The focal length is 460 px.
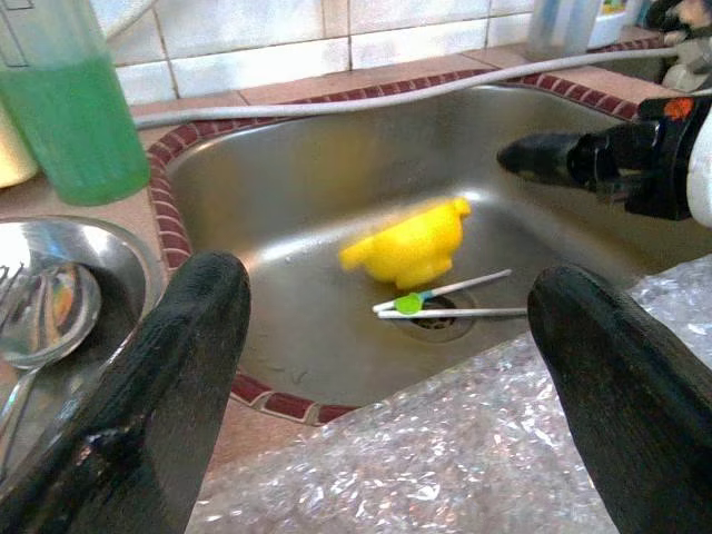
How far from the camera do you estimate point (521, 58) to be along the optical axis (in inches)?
21.02

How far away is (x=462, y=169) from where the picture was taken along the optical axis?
0.536m

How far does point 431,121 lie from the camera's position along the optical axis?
48.3 centimetres

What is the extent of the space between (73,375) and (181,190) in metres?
0.203

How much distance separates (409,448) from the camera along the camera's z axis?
133 mm

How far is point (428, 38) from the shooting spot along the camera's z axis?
0.532 meters

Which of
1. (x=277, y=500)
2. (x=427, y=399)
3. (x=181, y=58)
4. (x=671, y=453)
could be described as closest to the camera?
(x=671, y=453)

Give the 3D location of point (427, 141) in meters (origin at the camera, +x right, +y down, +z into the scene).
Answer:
(0.076, -0.139, 0.496)

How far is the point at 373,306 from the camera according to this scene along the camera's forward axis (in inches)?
16.70

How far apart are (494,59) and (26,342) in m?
0.540

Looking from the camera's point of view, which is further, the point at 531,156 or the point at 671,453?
the point at 531,156

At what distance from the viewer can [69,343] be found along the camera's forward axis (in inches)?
7.21

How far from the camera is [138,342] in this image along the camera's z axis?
6.7 cm

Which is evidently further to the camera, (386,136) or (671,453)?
(386,136)

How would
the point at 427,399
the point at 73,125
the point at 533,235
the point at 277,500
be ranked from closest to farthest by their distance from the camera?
the point at 277,500, the point at 427,399, the point at 73,125, the point at 533,235

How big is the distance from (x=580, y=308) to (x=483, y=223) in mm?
463

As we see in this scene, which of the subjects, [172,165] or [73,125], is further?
[172,165]

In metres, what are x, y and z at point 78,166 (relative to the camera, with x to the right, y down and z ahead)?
(-0.170, -0.061, 0.269)

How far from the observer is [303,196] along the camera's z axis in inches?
18.06

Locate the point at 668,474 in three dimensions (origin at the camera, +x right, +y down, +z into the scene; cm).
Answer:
(4.3, 2.9, 6.2)

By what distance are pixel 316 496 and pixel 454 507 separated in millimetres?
38

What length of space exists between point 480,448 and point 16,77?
284 mm

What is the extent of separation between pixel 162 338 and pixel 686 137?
0.243 m
